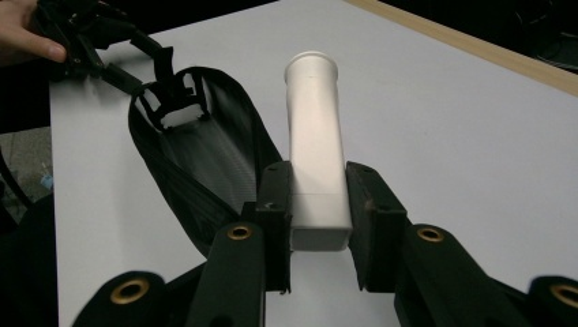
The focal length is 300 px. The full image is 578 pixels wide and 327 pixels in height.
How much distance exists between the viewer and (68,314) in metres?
0.194

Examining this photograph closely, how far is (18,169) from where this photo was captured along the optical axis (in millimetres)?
1196

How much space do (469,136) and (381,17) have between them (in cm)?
31.7

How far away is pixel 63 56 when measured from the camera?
328mm

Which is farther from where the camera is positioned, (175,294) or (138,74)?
(138,74)

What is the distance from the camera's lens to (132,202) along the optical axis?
256 millimetres

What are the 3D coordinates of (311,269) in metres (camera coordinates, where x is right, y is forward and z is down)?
(0.016, 0.206, 0.074)

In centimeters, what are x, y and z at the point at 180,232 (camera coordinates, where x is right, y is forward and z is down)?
(-8.5, 23.3, 5.4)

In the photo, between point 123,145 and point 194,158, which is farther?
point 123,145

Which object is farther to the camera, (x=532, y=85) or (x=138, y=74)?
(x=138, y=74)

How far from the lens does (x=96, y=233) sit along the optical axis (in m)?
0.235

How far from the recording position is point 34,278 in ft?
0.989

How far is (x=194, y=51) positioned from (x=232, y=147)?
0.244 meters

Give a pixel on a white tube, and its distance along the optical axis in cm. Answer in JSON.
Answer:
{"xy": [315, 149], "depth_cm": 11.5}

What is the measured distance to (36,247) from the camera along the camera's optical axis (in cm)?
32.5

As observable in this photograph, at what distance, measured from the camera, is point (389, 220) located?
7.2 centimetres

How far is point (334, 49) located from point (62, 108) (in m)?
0.369

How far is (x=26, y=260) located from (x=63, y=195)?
119mm
